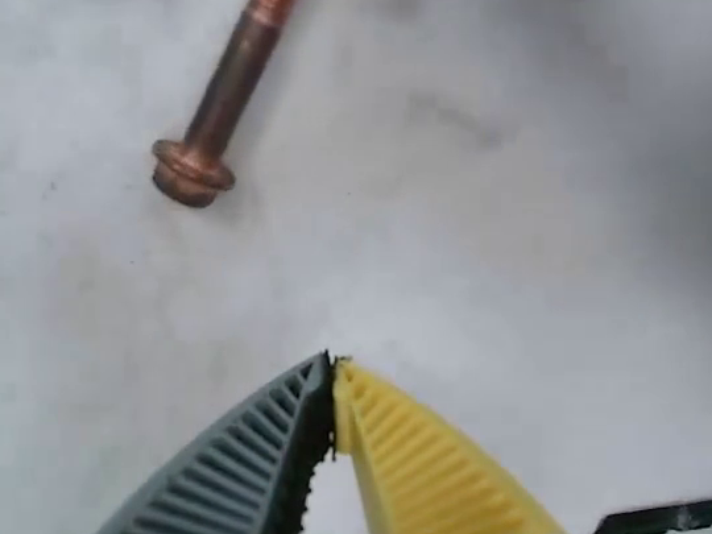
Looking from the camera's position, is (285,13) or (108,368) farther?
(108,368)

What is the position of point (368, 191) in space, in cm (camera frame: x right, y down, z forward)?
(0.3, -2.1, 16.4)

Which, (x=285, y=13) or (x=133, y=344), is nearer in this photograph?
(x=285, y=13)

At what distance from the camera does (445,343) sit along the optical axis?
179mm

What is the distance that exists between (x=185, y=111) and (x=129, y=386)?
0.090 metres

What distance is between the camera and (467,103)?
15.3cm

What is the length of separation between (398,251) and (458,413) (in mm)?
59

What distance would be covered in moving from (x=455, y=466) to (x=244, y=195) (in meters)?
0.097

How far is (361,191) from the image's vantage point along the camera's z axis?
0.537 feet

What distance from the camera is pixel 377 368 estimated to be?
0.604 feet

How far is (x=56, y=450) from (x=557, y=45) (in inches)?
7.80

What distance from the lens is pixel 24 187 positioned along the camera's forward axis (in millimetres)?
169

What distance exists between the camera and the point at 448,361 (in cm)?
18.2

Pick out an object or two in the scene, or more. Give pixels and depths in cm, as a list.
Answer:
- copper bolt (231,86): 14.4 cm

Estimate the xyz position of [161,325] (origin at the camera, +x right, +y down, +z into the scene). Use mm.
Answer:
(-59, 18, 182)

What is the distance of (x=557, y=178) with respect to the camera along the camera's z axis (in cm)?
15.8

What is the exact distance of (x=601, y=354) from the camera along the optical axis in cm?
17.8
